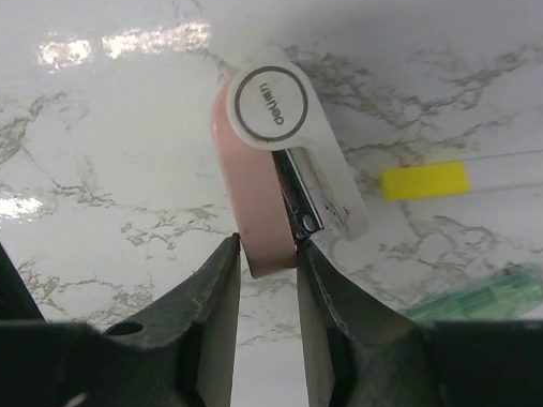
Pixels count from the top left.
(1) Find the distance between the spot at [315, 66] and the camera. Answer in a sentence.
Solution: I'd say 5.5 inches.
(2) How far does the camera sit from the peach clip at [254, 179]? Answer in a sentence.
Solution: The depth is 5.0 inches.
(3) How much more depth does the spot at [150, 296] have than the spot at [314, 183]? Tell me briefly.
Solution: Around 2.7 inches deeper.
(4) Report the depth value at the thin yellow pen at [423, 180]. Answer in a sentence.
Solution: I'd say 6.3 inches.
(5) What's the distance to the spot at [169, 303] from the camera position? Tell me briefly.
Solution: Around 3.5 inches.
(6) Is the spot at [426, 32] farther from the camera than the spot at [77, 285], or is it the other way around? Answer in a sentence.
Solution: I think the spot at [77, 285].
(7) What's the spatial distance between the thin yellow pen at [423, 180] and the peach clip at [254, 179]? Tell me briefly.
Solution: Estimated: 2.8 inches.
